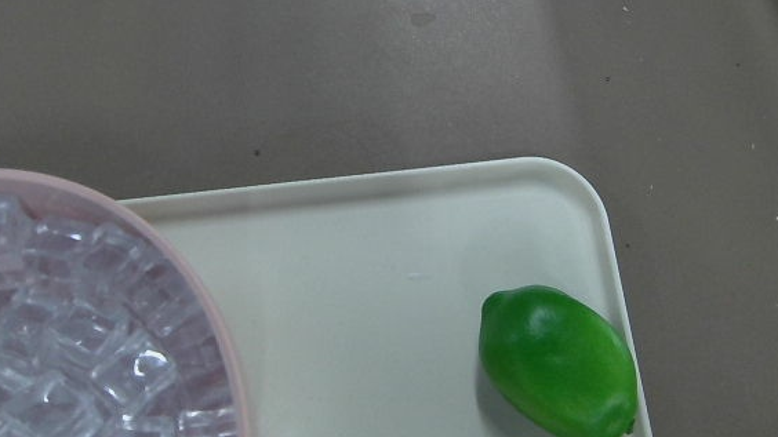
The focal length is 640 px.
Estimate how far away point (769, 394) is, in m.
0.285
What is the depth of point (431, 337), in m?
0.293
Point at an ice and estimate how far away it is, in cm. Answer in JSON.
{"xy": [140, 370], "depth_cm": 22.9}
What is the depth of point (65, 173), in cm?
32.3
